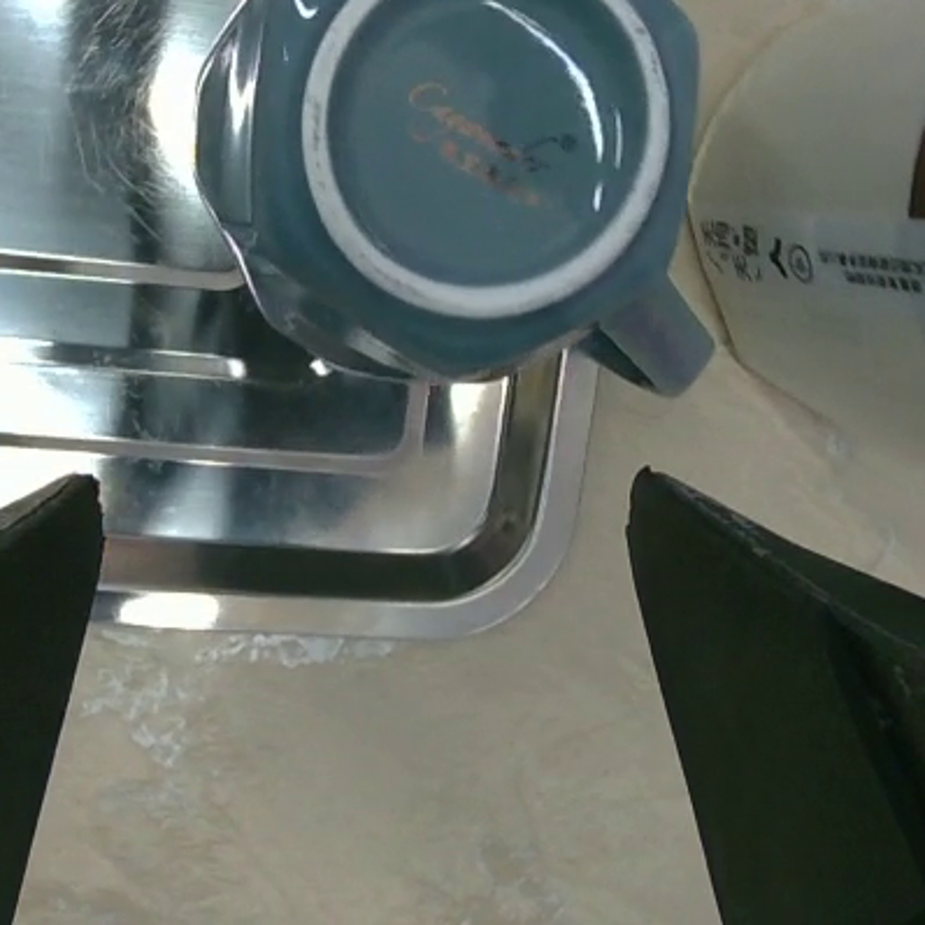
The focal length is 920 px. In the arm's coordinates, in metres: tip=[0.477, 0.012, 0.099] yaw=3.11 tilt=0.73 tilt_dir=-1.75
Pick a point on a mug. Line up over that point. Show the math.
Mug: pixel (449, 89)
Going straight down, the gripper lands at: (322, 400)
Gap right in the image ≈ 0.007 m
Gap up in the image ≈ 0.058 m
Image right, in the arm's axes = (cos(yaw), sin(yaw)) = (cos(3.11), sin(3.11)) = (-1.000, 0.032)
Image up, in the arm's axes = (-sin(yaw), cos(yaw)) = (-0.032, -1.000)
Move = gap right × image right + gap up × image up = 0.007 × (-1.000, 0.032) + 0.058 × (-0.032, -1.000) = (-0.009, -0.058) m
New position = tip + move = (0.477, 0.012) + (-0.009, -0.058) = (0.468, -0.046) m
Distance to move = √((-0.009)² + (-0.058)²) = 0.059 m
Already lined up (within 0.02 m)? 0.059 ≥ 0.02, so no
